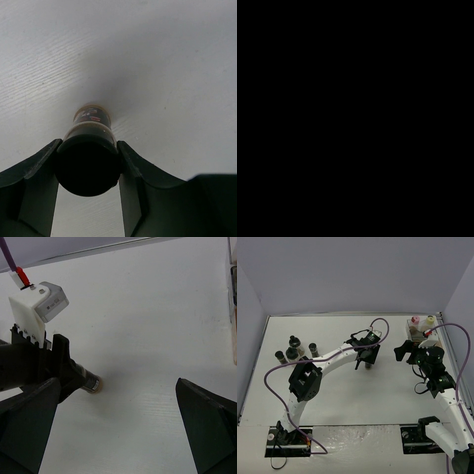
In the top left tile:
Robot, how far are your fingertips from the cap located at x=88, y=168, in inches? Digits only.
1.6
